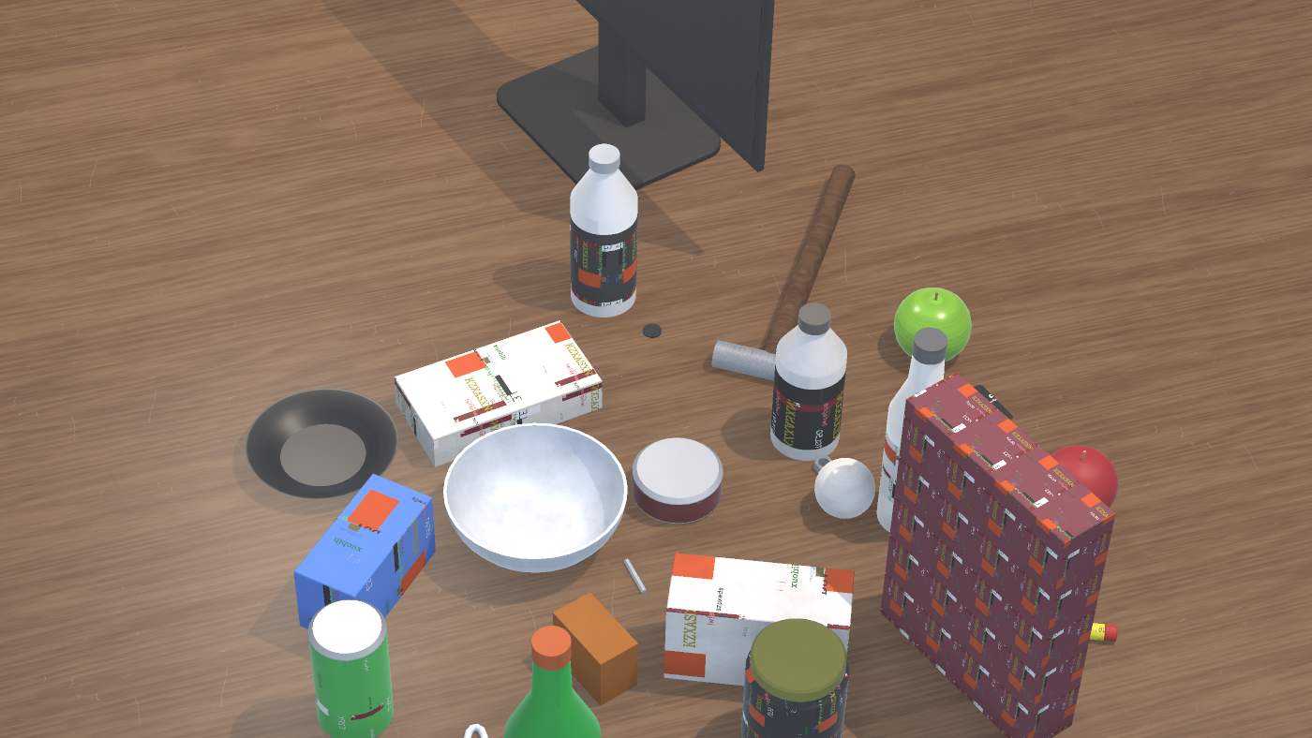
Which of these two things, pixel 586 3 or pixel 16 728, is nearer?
pixel 16 728

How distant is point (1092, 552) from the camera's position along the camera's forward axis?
220.0cm

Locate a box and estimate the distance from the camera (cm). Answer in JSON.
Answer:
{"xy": [993, 560], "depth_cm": 226.2}

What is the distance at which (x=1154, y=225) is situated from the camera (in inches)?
112.12

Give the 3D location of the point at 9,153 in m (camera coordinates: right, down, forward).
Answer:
(-0.689, -0.230, 2.895)

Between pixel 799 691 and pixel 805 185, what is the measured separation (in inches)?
30.56

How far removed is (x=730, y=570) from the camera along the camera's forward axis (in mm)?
2378

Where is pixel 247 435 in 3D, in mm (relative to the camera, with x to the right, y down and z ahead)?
(-388, 63, 2581)

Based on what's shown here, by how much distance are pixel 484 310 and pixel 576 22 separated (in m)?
0.478

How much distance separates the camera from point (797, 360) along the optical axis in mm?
2520

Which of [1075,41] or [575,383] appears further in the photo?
[1075,41]

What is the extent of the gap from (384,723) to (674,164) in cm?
79.1

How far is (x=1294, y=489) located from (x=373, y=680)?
0.907 metres

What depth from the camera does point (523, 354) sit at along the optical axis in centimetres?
263.9

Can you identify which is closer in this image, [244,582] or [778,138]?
[244,582]

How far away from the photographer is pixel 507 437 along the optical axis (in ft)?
8.362

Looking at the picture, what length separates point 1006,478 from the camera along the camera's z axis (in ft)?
7.245

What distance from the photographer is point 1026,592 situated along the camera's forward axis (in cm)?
224.0
